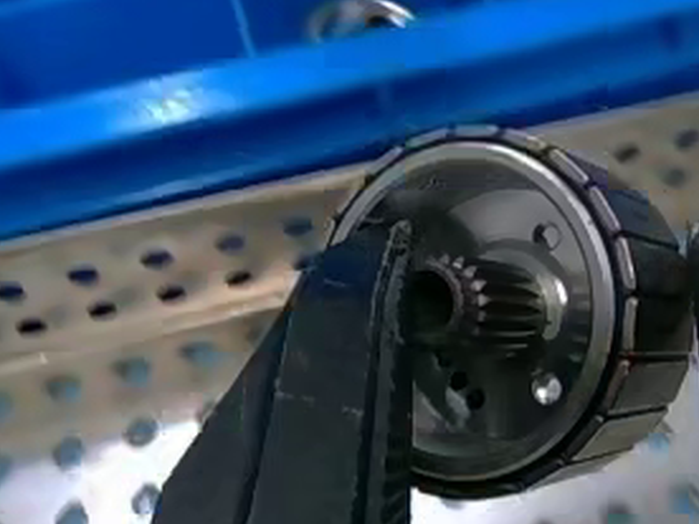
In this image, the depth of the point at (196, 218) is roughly 20 centimeters.
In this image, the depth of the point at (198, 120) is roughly 18 centimeters.
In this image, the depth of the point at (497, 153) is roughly 10 centimeters.
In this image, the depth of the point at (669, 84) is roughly 22 centimeters.
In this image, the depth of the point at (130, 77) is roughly 24 centimeters.
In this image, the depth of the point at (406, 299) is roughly 9 centimeters.
